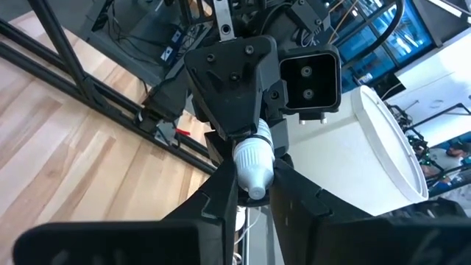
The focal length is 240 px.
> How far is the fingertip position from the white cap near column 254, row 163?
About 1.2 centimeters from the white cap near column 254, row 163.
